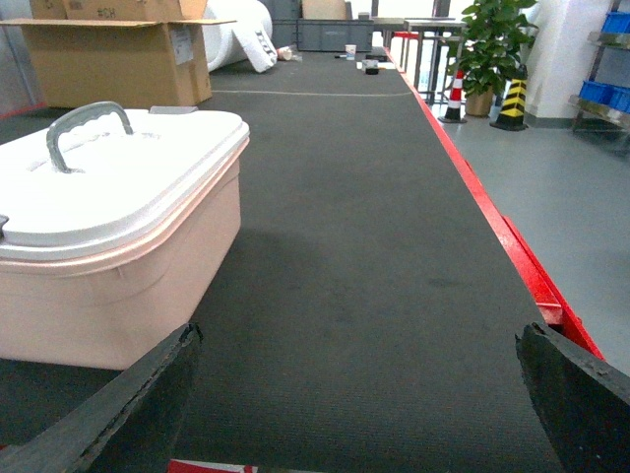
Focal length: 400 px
**Question:** The spot at pixel (184,83) — depth? A rough figure will do.
**Answer:** About 124 cm from the camera.

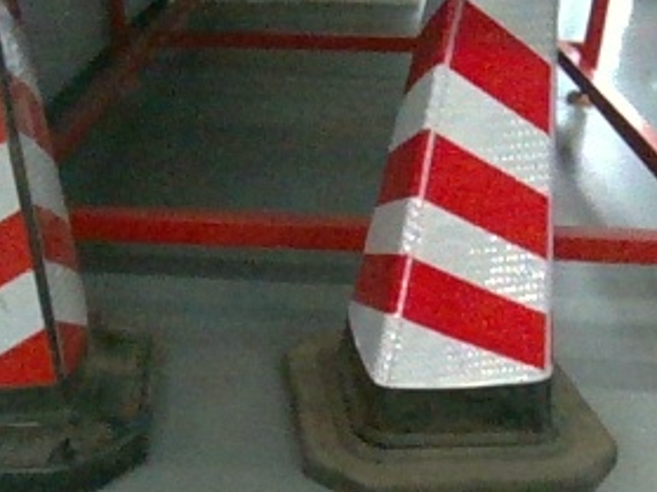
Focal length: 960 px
**Question:** The spot at pixel (24,389) — depth? A rough figure will do.
**Answer:** About 101 cm from the camera.

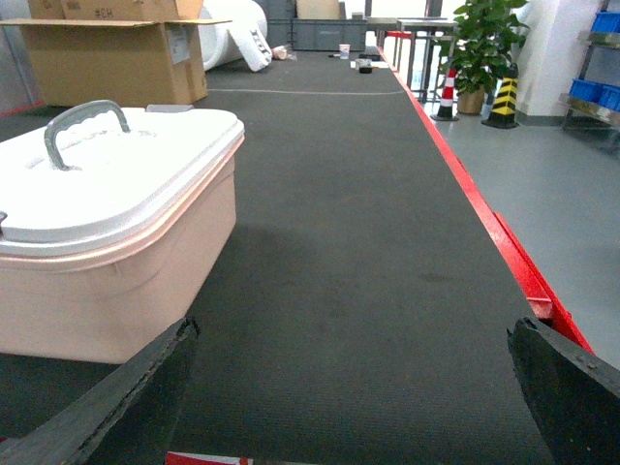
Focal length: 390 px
**Question:** The spot at pixel (17,172) — depth? A rough figure will do.
**Answer:** About 34 cm from the camera.

